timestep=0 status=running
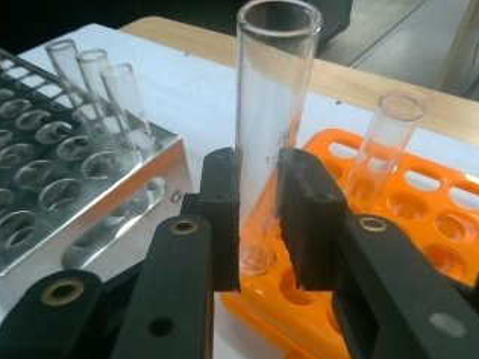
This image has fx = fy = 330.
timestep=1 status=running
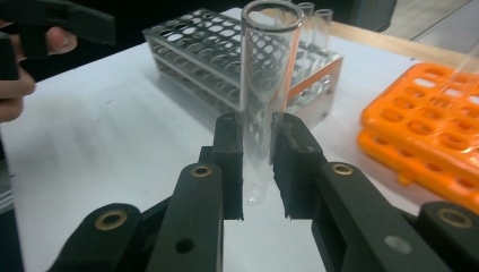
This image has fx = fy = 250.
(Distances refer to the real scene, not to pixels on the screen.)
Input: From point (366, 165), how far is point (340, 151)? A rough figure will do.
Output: ~3cm
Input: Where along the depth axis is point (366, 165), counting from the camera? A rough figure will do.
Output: ~23cm
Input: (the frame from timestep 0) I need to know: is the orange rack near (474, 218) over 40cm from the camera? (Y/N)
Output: N
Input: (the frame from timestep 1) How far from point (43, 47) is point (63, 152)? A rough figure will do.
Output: ~13cm
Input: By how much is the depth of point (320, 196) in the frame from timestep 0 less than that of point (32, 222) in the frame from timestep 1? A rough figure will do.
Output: 14cm
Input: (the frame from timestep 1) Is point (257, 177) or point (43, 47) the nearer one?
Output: Point (257, 177)
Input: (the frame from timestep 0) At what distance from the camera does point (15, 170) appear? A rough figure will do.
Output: ~16cm
